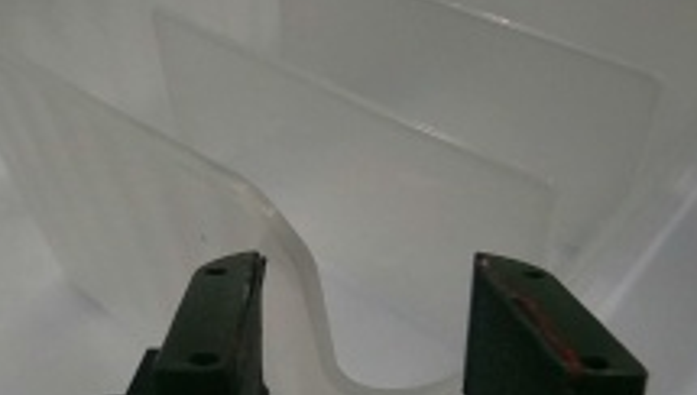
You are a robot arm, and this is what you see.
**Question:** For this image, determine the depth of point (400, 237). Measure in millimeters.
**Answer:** 197 mm

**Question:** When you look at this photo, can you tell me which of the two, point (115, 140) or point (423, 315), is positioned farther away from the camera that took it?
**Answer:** point (423, 315)

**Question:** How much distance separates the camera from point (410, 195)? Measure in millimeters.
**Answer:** 188 mm

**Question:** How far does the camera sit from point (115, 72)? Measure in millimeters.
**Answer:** 223 mm

